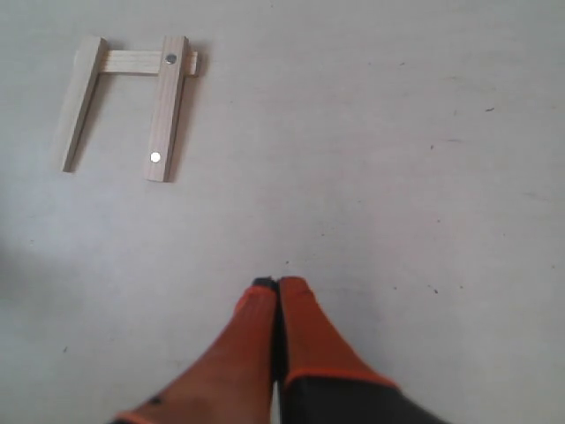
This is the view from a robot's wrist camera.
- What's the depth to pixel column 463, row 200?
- About 0.261 metres
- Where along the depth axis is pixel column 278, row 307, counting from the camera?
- About 0.100 metres
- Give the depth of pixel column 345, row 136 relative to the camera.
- About 0.287 metres
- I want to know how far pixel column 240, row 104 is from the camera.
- About 0.313 metres
